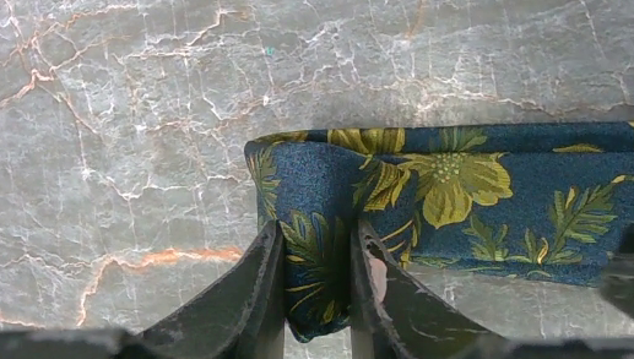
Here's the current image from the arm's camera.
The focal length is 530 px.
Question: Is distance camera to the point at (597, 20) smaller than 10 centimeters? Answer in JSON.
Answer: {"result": false}

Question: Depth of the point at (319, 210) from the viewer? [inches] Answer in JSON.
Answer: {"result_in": 5}

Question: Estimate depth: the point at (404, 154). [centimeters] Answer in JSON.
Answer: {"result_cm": 18}

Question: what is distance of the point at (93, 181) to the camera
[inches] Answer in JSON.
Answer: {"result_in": 10}

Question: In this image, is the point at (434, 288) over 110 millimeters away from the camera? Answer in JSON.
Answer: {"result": true}

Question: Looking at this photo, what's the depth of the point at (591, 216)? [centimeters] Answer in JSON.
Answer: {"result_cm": 15}

